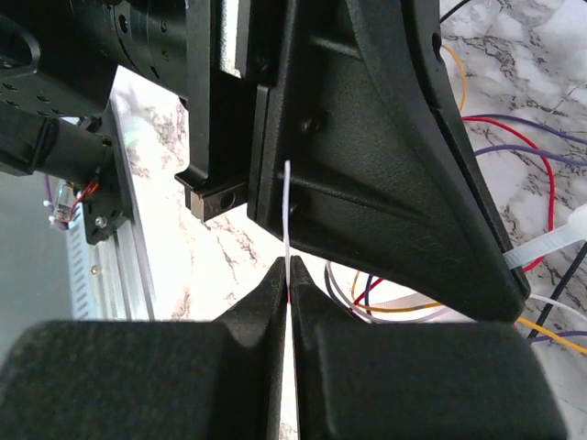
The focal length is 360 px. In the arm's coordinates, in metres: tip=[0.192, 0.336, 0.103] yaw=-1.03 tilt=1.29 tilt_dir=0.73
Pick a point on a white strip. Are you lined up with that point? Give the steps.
White strip: at (538, 298)
Where the gripper would land, going straight down: (363, 292)
Offset right in the picture ≈ 0.087 m
Offset up in the picture ≈ -0.010 m
Picture right, in the arm's axes = (cos(yaw), sin(yaw)) = (cos(-1.03), sin(-1.03)) = (0.515, -0.857)
Picture up, in the arm's axes = (-sin(yaw), cos(yaw)) = (0.857, 0.515)
Move = offset right × picture right + offset up × picture up = 0.087 × (0.515, -0.857) + (-0.010) × (0.857, 0.515) = (0.036, -0.080) m
New position = tip + move = (0.192, 0.336) + (0.036, -0.080) = (0.228, 0.256) m
Length of the move = √(0.036² + (-0.080)²) = 0.088 m
Lined up (within 0.02 m)? 0.088 ≥ 0.02, so no
